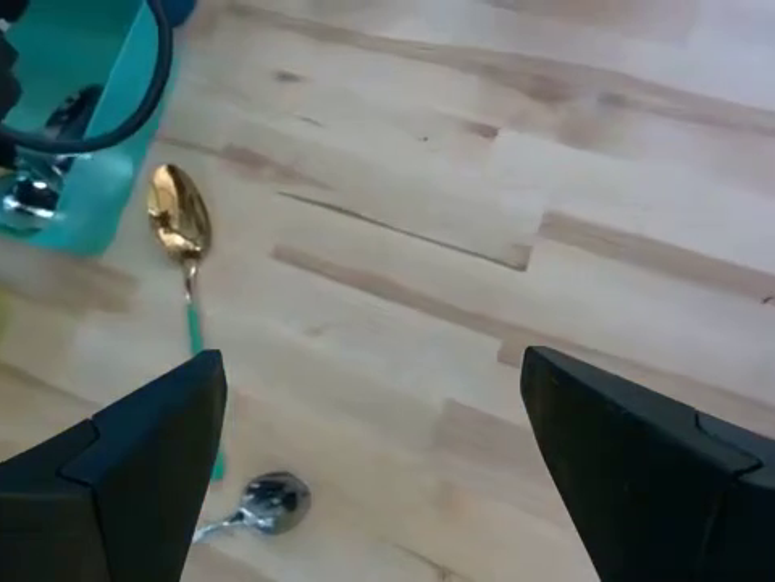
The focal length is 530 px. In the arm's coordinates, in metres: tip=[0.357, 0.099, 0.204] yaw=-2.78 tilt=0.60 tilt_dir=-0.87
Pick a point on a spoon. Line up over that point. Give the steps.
Spoon: pixel (276, 495)
Spot straight below the gripper: (431, 390)
Offset right in the picture: about -0.087 m
Offset up in the picture: about -0.059 m
Picture right, in the arm's axes = (cos(yaw), sin(yaw)) = (cos(-2.78), sin(-2.78)) = (-0.935, -0.354)
Picture up, in the arm's axes = (-sin(yaw), cos(yaw)) = (0.354, -0.935)
Move = offset right * picture right + offset up * picture up = -0.087 * (-0.935, -0.354) + (-0.059) * (0.354, -0.935) = (0.060, 0.086) m
New position = tip + move = (0.357, 0.099) + (0.060, 0.086) = (0.417, 0.185) m
Length of the move = sqrt(0.060^2 + 0.086^2) = 0.105 m
Already lined up (within 0.02 m)? 0.105 >= 0.02, so no
